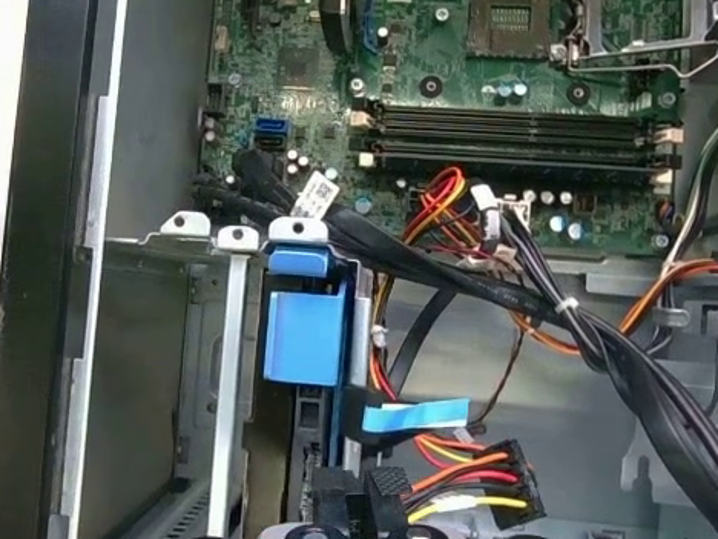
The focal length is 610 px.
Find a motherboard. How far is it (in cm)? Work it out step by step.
Pixel: (410, 31)
Edges: (211, 41), (683, 75)
Span in the image = √((683 − 211)² + (75 − 41)²) = 473 px
Actual span ≈ 24.5 cm
Distance = focal length × actual span ÷ span in the image = 610 × 24.5 ÷ 473 = 31.6 cm
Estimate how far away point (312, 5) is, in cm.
32.8
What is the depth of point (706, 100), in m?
0.313
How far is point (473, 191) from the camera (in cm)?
25.6
